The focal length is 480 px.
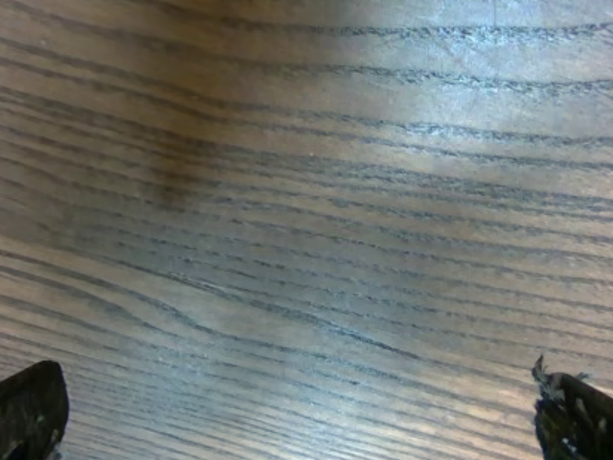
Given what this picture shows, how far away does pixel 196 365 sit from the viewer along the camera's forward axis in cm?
14.6

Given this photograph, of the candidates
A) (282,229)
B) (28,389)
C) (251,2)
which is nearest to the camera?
(28,389)

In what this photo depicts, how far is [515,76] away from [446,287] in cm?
5.7

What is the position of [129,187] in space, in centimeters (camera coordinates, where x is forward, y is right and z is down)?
(12.6, -4.6, -1.1)

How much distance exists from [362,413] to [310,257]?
55 mm

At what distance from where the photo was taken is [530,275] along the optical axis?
0.429 feet

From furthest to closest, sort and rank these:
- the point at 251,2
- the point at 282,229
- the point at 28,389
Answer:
the point at 282,229 > the point at 251,2 > the point at 28,389

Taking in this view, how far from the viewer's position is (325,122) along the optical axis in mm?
118

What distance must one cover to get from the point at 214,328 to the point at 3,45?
90mm

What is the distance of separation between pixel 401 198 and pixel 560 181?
0.040 m

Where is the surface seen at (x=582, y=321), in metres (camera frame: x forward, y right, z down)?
(0.135, 0.078, 0.026)

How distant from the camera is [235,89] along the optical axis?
0.380 ft

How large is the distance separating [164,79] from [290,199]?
0.139ft

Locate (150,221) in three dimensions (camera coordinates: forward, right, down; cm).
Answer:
(12.9, -4.2, -0.2)

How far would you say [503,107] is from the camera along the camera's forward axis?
115 mm

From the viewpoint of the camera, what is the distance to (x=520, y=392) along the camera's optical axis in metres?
0.145

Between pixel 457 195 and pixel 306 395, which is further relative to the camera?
pixel 306 395

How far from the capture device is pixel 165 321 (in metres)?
0.141

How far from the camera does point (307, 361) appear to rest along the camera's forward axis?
0.472ft

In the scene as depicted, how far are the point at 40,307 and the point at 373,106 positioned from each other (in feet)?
0.362

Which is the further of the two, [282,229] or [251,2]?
[282,229]

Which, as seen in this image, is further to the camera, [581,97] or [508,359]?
[508,359]

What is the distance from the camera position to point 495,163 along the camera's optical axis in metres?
0.120
